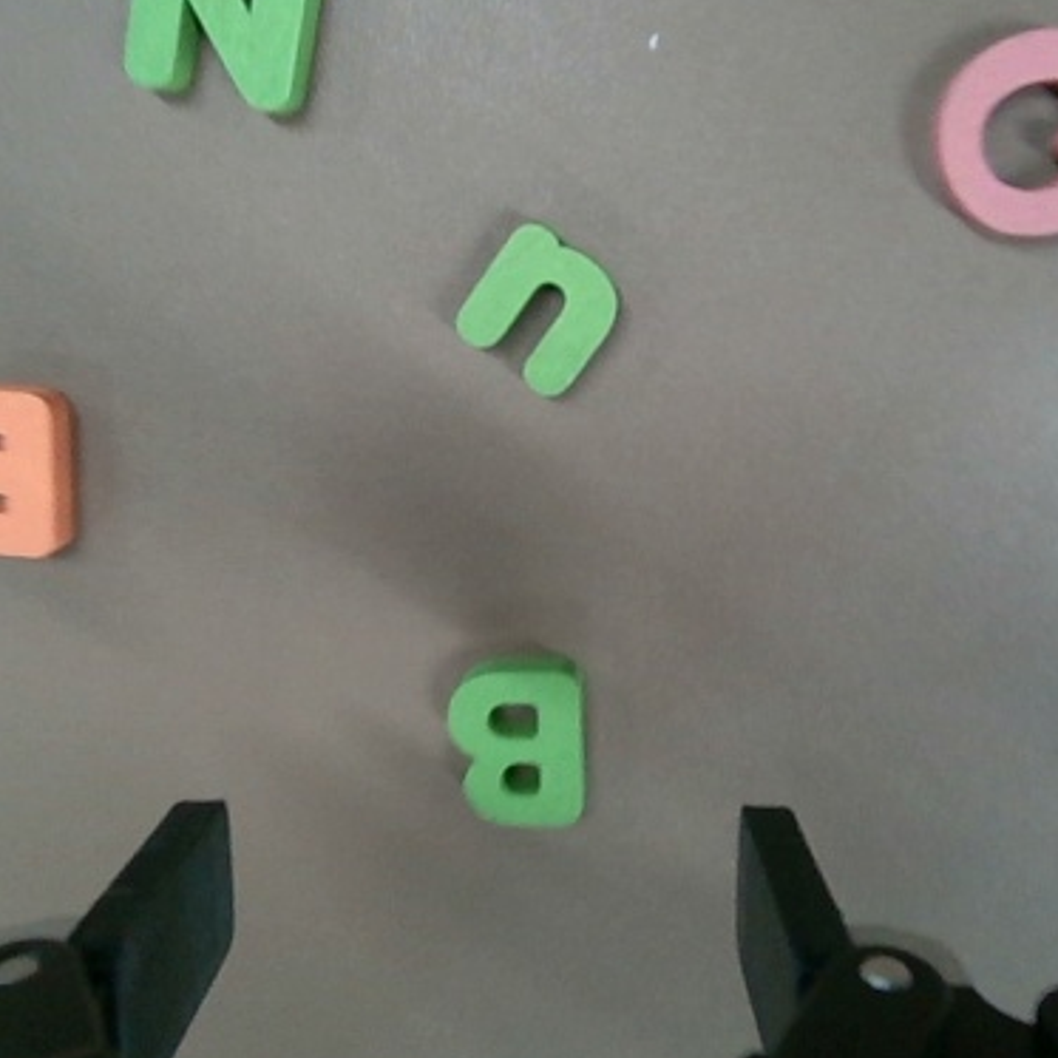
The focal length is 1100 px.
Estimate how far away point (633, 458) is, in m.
0.20
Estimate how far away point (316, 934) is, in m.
0.23
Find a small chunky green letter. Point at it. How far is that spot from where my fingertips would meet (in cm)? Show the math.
Where the fingertips would meet: at (481, 887), depth: about 16.4 cm
Small chunky green letter: at (520, 707), depth: about 21.3 cm
Forward = object depth - fingertip depth = 21.3 - 16.4 = 4.9 cm
Right of the fingertips: about 0.4 cm
Down from the fingertips: about -1.7 cm
Total distance = sqrt(forward^2 + right^2 + down^2) = sqrt(4.9^2 + 0.4^2 + (-1.7)^2) = 5.2 cm
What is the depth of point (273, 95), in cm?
18.5
